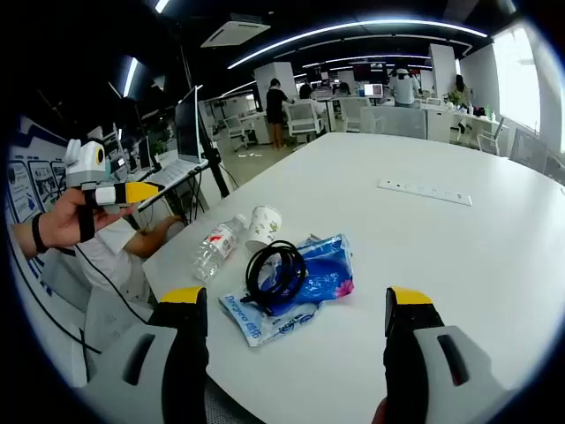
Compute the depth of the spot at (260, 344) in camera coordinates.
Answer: 21 cm
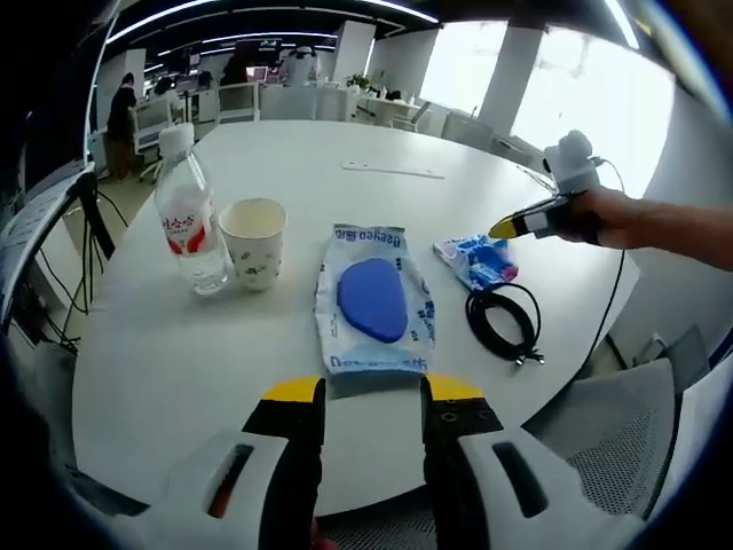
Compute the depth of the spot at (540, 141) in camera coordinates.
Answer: 197 cm
